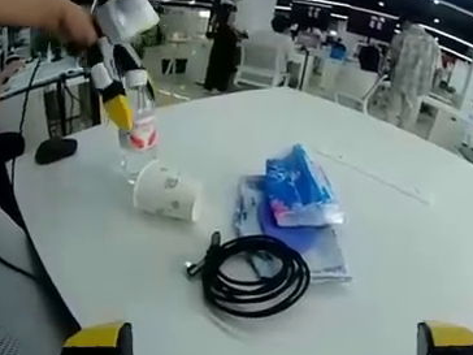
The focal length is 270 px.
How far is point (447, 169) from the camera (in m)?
0.74
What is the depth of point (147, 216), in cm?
34.5
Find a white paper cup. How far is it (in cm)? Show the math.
Pixel: (166, 193)
Endpoints: (162, 215), (175, 170)
Apparent size = sqrt((175 - 162)^2 + (215 - 170)^2) = 47 px
Physical size ≈ 5.9 cm
Distance = focal length * physical size / apparent size = 270 * 5.9 / 47 = 33.9 cm
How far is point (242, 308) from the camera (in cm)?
26.0
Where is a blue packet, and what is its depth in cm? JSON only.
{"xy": [299, 190], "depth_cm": 38.0}
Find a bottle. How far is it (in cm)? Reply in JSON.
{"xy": [137, 141], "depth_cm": 35.3}
